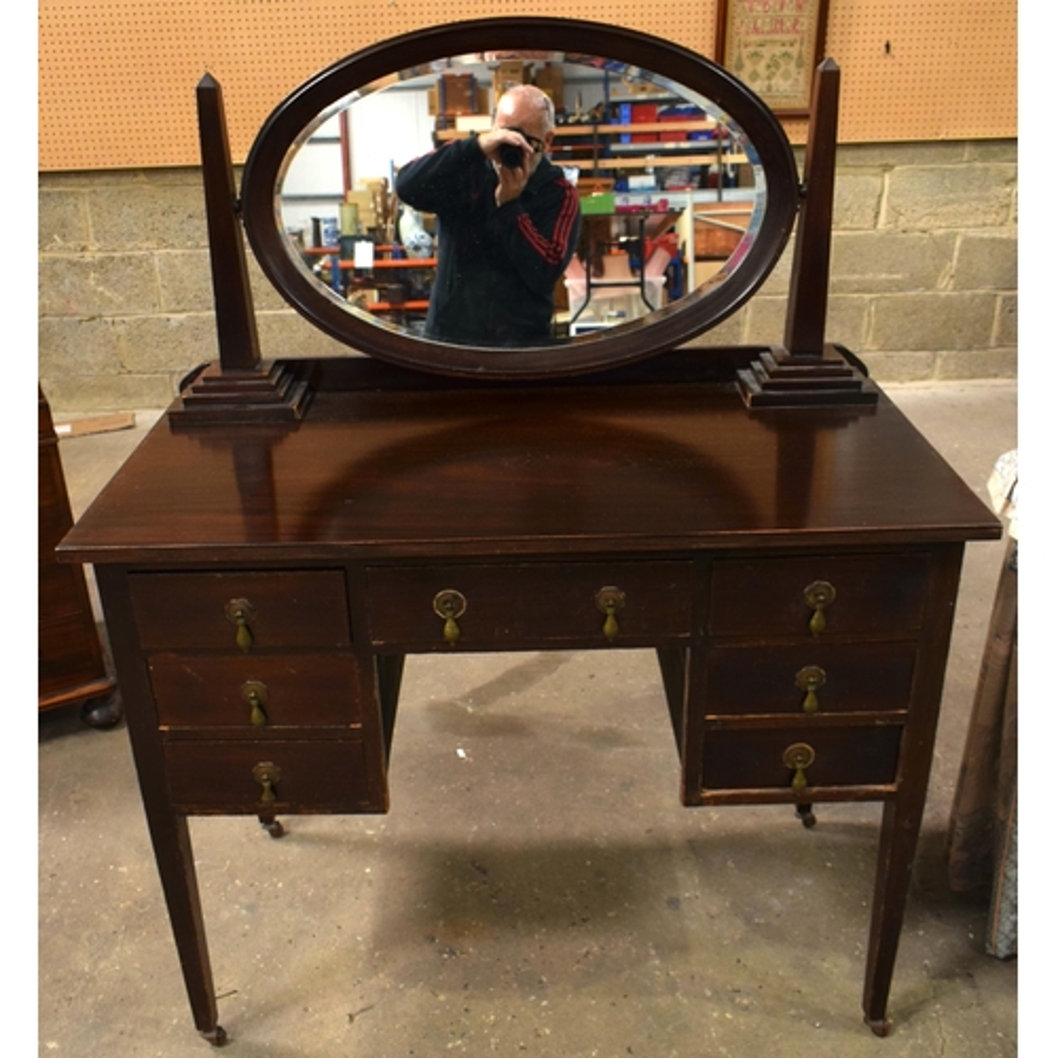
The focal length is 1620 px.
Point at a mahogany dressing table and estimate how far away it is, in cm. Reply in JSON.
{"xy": [525, 519], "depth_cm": 179.5}
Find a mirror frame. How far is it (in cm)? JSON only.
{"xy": [521, 39], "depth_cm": 195.2}
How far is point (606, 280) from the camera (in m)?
2.097
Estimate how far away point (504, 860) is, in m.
2.370
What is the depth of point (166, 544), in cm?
176.4
